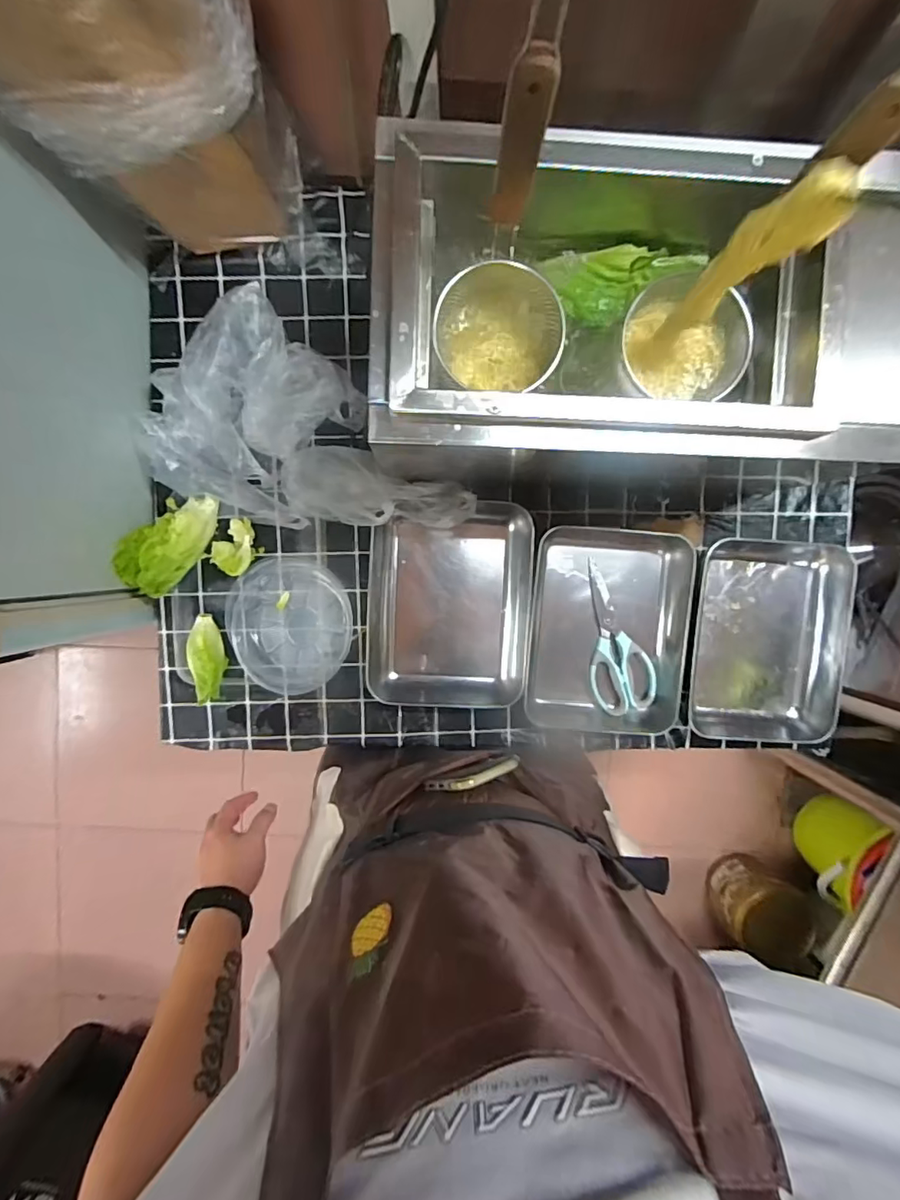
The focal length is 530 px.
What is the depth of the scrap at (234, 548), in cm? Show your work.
Endpoints: (250, 521), (215, 566)
Actual span: about 7.0 cm
Apparent span = sqrt((250 - 215)^2 + (566 - 521)^2) = 57 px
Depth = focal length * actual span / apparent span = 530 * 7.0 / 57 = 65.1 cm
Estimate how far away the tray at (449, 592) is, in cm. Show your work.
Endpoints: (481, 501), (480, 709)
Actual span: about 25.7 cm
Apparent span = sqrt((481 - 480)^2 + (709 - 501)^2) = 208 px
Depth = focal length * actual span / apparent span = 530 * 25.7 / 208 = 65.5 cm
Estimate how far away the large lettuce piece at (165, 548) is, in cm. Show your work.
Endpoints: (209, 497), (128, 588)
Actual span: about 14.4 cm
Apparent span = sqrt((209 - 128)^2 + (588 - 497)^2) = 122 px
Depth = focal length * actual span / apparent span = 530 * 14.4 / 122 = 62.6 cm
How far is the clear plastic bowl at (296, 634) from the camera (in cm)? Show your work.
Endpoints: (288, 555), (288, 697)
Actual span: about 17.4 cm
Apparent span = 697 - 555 = 142 px
Depth = focal length * actual span / apparent span = 530 * 17.4 / 142 = 64.9 cm
